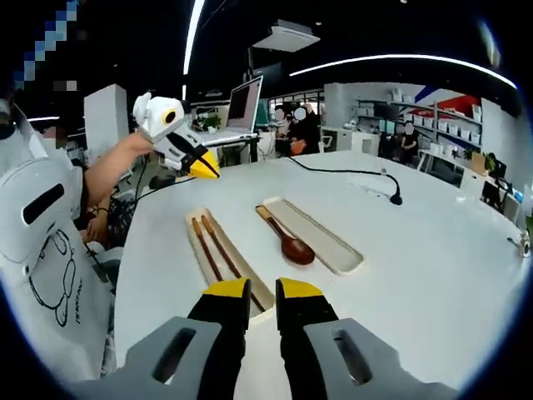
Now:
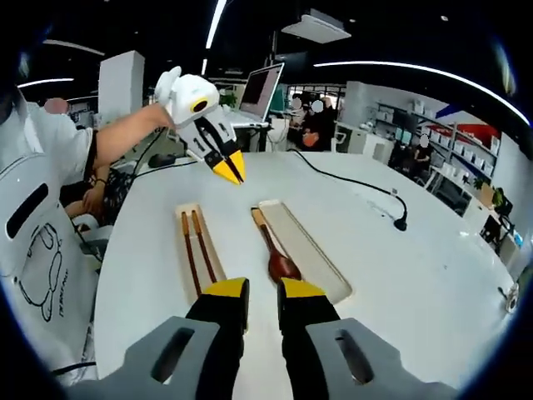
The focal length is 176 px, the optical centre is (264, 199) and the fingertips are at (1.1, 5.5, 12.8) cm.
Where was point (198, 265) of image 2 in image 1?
[216, 259]
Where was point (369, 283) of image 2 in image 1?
[378, 251]
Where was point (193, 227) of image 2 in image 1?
[205, 229]
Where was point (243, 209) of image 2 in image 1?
[248, 208]
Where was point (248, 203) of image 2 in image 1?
[252, 203]
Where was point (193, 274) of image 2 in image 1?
[213, 268]
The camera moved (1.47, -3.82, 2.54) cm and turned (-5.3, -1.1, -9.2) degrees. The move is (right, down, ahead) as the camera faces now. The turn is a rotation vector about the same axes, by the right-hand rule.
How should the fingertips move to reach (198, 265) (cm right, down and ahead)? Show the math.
In image 1: (216, 259)
Lens distortion: too large to triangulate
Estimated depth ~ 21.4 cm
Right of the camera ~ -8.9 cm
Down from the camera ~ 8.9 cm
From the fingertips = (right, down, depth) - fingertips = (-8.9, 8.9, 21.4) - (1.1, 5.5, 12.8) = (-10.0, 3.4, 8.6) cm
Between the fingers? no
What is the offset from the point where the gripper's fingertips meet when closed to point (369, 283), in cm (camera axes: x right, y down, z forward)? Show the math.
In image 1: (378, 251)
Lens distortion: too large to triangulate
Estimated depth ~ 20.4 cm
Right of the camera ~ 15.5 cm
Down from the camera ~ 12.4 cm
From the fingertips = (right, down, depth) - fingertips = (15.5, 12.4, 20.4) - (1.1, 5.5, 12.8) = (14.4, 6.9, 7.6) cm
Between the fingers? no
